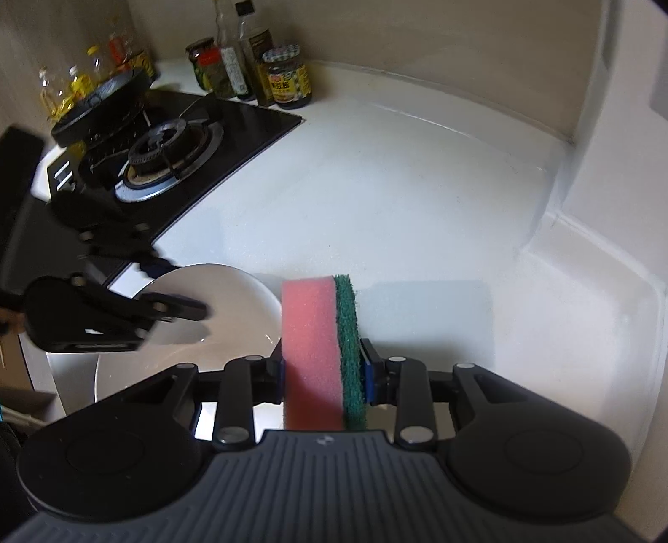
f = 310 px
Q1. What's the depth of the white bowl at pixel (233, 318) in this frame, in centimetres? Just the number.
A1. 20.4

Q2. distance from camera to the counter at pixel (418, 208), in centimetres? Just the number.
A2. 32.1

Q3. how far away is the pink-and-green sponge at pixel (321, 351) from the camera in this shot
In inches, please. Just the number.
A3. 4.3

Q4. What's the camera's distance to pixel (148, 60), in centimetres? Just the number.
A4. 75.8

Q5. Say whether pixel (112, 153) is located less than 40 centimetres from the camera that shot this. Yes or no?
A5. no

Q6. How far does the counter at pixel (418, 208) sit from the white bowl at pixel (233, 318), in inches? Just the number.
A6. 8.6

